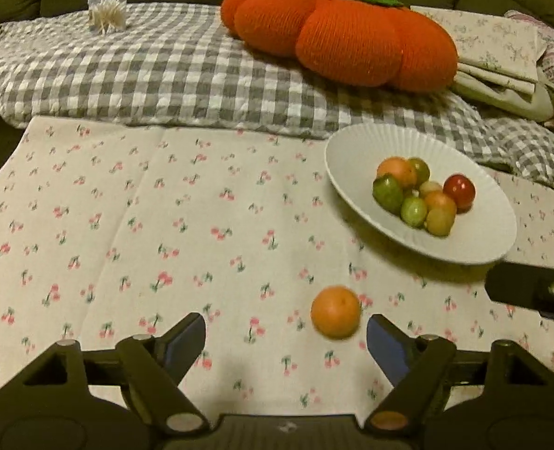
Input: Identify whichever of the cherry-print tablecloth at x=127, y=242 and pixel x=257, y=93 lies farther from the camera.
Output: pixel x=257, y=93
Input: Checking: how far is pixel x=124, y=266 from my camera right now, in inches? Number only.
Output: 9.8
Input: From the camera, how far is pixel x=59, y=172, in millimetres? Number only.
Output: 313
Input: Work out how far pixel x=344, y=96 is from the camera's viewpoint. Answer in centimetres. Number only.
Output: 41.8
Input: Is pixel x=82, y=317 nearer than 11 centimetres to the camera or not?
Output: no
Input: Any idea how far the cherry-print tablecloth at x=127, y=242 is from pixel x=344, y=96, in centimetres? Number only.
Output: 31.3
